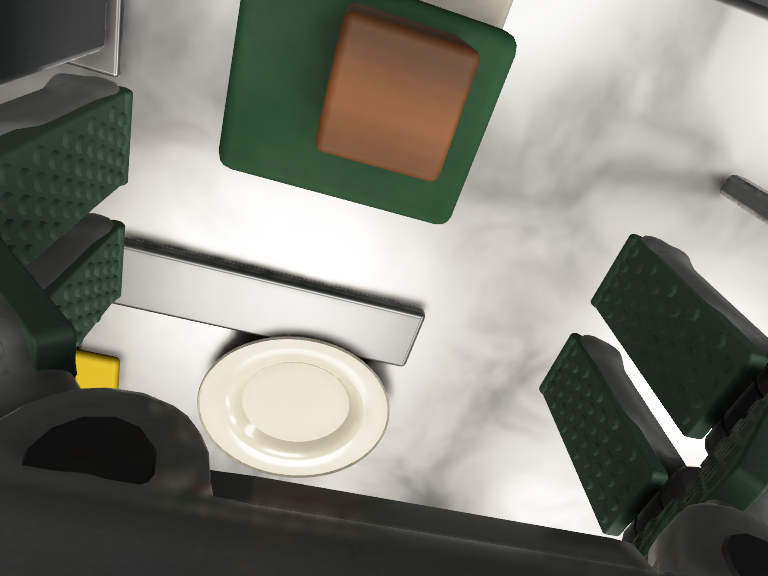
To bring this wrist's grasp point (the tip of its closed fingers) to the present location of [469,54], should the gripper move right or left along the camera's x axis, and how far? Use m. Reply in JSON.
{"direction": "right", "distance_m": 0.027}

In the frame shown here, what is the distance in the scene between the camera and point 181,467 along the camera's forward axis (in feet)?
0.127

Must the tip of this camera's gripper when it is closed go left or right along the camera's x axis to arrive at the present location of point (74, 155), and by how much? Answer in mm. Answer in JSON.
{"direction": "left", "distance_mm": 49}

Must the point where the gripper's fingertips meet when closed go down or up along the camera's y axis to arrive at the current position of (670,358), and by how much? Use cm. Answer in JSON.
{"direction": "down", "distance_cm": 2.0}

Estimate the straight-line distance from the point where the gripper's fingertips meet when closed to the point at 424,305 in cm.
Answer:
14.7

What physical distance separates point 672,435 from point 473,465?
122 mm

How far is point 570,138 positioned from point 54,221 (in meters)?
0.202

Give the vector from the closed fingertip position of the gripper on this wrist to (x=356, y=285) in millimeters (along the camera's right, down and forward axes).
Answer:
(-10, 5, 137)

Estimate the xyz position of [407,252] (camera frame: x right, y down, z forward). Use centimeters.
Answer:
(1.1, -1.7, 25.7)

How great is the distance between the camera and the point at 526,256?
260mm

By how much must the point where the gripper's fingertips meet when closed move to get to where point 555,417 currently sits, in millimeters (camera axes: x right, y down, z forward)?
(48, 40, 11)

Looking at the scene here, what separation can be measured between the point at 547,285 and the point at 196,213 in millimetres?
172

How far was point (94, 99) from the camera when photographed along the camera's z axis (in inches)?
3.77

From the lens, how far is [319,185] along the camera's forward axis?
0.685ft

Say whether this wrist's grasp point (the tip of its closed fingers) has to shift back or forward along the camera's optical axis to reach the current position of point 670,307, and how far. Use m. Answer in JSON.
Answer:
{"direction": "back", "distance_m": 0.022}

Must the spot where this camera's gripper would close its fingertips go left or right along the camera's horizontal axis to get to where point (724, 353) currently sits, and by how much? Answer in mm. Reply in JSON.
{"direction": "right", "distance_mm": 62}

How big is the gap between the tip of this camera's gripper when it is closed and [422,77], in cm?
5.9

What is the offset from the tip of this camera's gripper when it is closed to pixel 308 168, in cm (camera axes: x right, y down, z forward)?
(-2.6, -4.0, 7.6)

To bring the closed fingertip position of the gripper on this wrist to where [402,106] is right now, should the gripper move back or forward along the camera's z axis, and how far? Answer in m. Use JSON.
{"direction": "forward", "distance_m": 0.026}

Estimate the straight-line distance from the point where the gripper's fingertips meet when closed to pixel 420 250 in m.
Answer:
0.130
